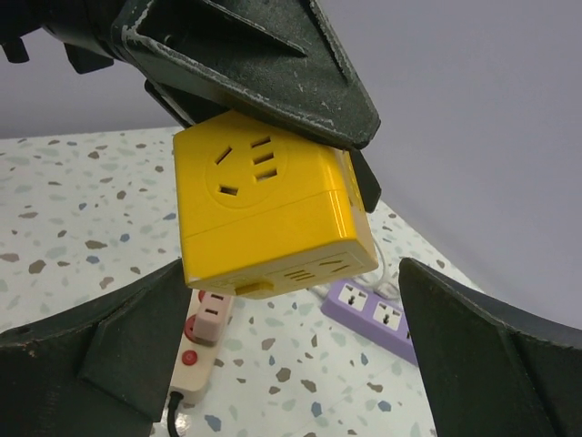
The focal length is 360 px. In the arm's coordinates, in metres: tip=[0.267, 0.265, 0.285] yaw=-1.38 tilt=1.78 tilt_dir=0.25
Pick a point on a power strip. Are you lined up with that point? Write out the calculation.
Power strip: at (368, 314)
Where the gripper would land, going straight down: (294, 266)
Offset right in the picture ≈ 0.153 m
Offset up in the picture ≈ 0.182 m, after correcting for the viewing angle (in raw pixels, the point is below the landing spot)
Picture right, in the arm's axes = (cos(yaw), sin(yaw)) = (cos(-1.38), sin(-1.38)) = (0.190, -0.982)
Picture up, in the arm's axes = (-sin(yaw), cos(yaw)) = (0.982, 0.190)
Move = offset right · picture right + offset up · picture up = 0.153 · (0.190, -0.982) + 0.182 · (0.982, 0.190) = (0.208, -0.116) m
New position = tip + move = (0.267, 0.265) + (0.208, -0.116) = (0.475, 0.149) m
Distance to move = √(0.208² + (-0.116)²) = 0.238 m
Lined up (within 0.02 m)? 0.238 ≥ 0.02, so no
